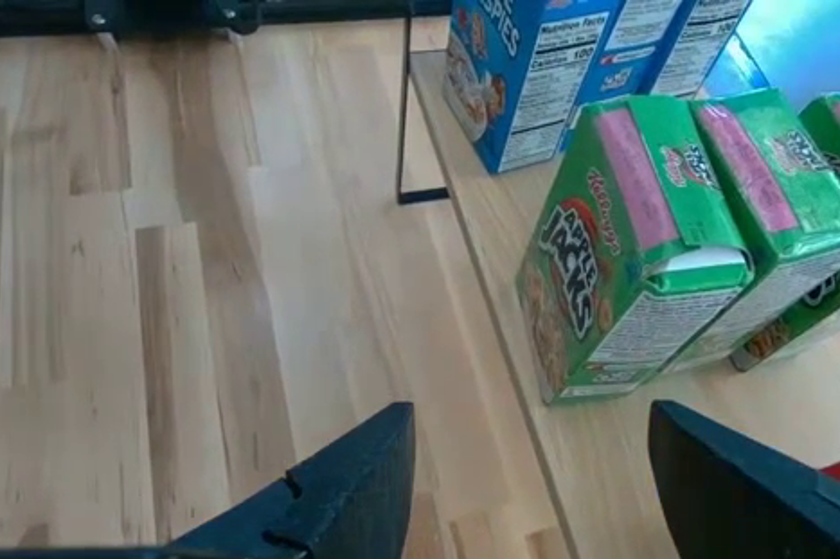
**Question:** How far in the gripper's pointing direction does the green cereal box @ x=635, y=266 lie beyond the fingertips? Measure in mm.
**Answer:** 79 millimetres

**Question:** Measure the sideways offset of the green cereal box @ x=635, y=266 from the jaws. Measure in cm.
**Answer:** right: 3.6 centimetres

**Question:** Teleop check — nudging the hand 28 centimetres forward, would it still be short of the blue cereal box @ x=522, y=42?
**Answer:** no

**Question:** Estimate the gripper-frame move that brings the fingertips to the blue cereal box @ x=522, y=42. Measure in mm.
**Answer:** right: 6 millimetres, up: 82 millimetres and forward: 193 millimetres

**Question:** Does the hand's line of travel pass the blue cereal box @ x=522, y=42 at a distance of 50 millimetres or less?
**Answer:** no

